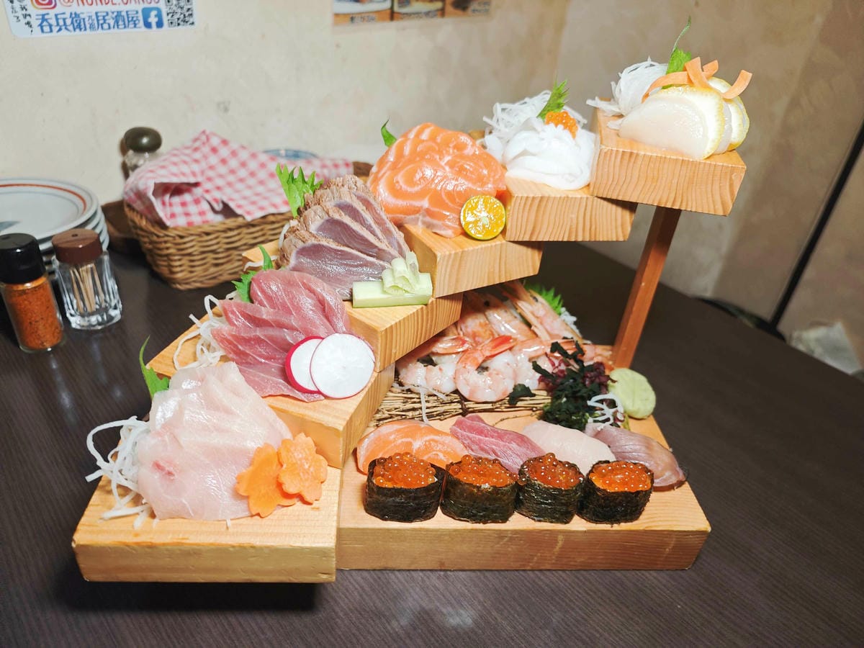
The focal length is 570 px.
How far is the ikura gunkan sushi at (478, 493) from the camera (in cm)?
36.3
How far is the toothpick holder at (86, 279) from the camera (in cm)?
56.5
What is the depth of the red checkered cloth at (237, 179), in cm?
71.5
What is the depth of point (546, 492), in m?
0.353
